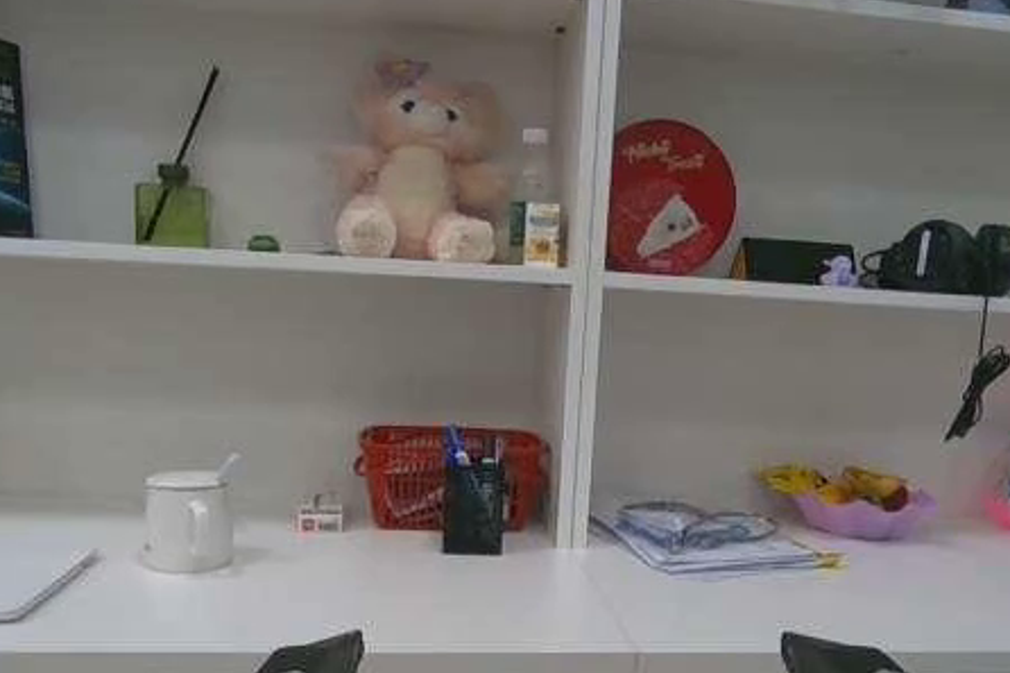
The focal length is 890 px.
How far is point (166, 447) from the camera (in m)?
1.268
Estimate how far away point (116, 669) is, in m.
0.731
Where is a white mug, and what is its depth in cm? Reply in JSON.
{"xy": [191, 524], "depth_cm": 92.9}
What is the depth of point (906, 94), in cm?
132.0
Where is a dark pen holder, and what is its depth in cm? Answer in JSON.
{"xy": [474, 520], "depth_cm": 106.4}
